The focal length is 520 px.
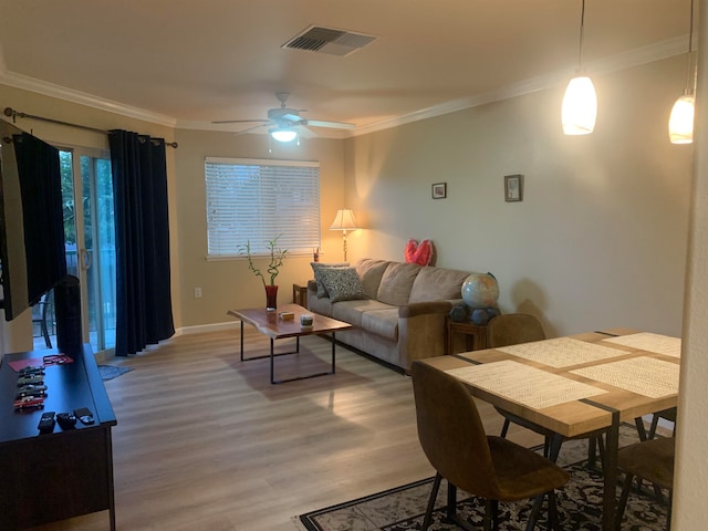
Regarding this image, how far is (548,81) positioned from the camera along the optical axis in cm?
405

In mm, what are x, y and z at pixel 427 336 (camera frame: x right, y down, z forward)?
(633, 614, 4488)

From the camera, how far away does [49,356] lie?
3107 mm

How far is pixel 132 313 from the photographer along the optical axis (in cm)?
513

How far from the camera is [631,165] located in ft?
11.6

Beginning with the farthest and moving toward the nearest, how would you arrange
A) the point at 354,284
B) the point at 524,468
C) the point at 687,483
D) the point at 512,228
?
the point at 354,284 → the point at 512,228 → the point at 524,468 → the point at 687,483

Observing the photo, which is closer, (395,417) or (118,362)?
(395,417)

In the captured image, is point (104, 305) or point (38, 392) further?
point (104, 305)

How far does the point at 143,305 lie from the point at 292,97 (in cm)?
254

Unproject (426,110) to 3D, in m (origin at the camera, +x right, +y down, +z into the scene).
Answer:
(0.75, -1.60, 5.37)

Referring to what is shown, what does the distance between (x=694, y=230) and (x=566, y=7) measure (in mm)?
2561

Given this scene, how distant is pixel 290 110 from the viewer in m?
4.61

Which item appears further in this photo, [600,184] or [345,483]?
[600,184]

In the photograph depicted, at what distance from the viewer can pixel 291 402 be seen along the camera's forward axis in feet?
12.9

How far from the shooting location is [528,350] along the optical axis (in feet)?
8.21

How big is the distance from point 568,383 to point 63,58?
3690 mm

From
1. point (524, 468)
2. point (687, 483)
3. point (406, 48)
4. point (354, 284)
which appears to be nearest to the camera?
point (687, 483)

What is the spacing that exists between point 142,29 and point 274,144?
351cm

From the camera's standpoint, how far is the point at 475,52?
3475 mm

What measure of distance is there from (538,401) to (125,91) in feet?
13.8

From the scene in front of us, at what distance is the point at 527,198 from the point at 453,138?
44.6 inches

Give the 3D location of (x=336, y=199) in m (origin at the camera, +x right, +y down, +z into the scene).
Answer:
(-0.23, -0.88, 6.98)

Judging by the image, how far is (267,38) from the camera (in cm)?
315
